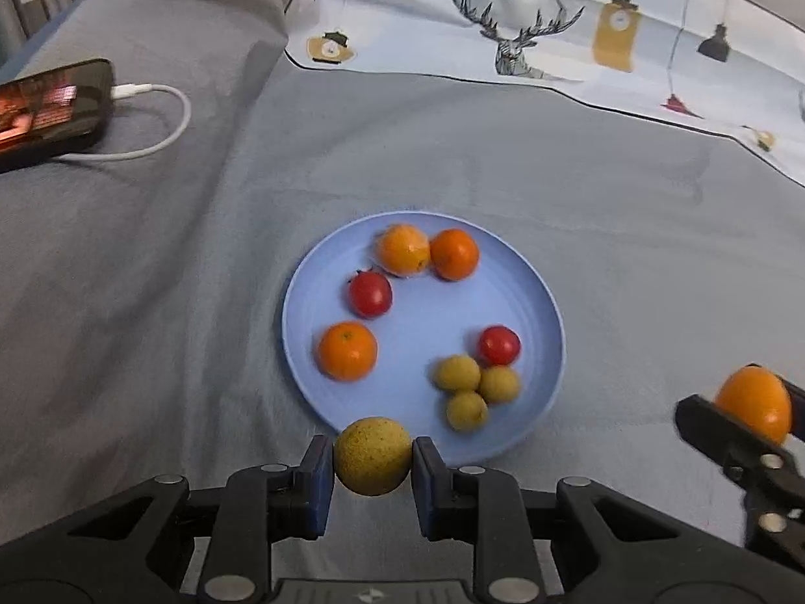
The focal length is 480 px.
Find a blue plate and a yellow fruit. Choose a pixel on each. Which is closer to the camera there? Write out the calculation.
Blue plate: pixel (433, 320), depth ≈ 34.6 cm
Yellow fruit: pixel (372, 448), depth ≈ 13.5 cm
Depths: 13.5 < 34.6
Closer: yellow fruit
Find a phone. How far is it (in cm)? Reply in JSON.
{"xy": [18, 123], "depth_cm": 19.2}
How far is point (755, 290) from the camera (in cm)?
40.1
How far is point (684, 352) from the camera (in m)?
0.359
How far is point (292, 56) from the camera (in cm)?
48.8
